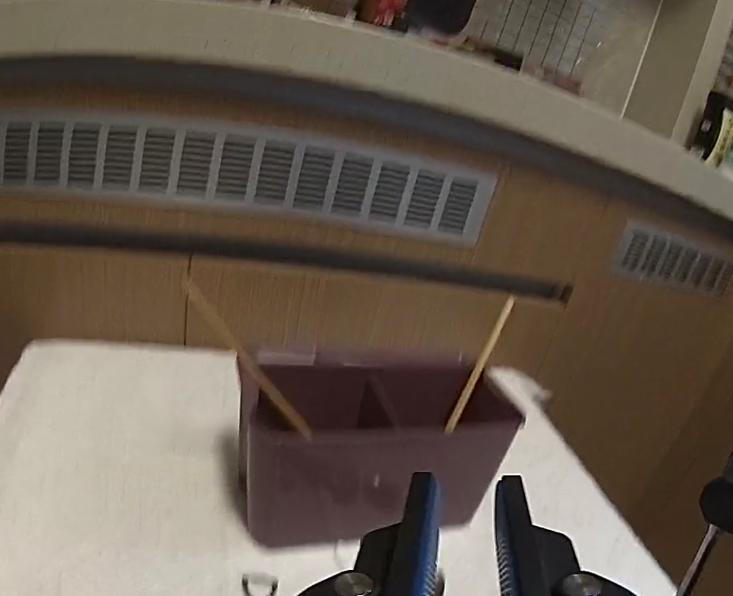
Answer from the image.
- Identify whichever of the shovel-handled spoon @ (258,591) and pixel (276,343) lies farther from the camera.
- pixel (276,343)
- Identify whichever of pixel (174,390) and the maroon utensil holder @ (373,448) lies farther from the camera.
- pixel (174,390)
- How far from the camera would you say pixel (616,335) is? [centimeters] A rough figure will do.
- about 63 centimeters
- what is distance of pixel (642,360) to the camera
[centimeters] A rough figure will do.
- about 67 centimeters
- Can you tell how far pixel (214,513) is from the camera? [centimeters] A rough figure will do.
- about 32 centimeters
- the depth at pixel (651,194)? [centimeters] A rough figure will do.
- about 54 centimeters
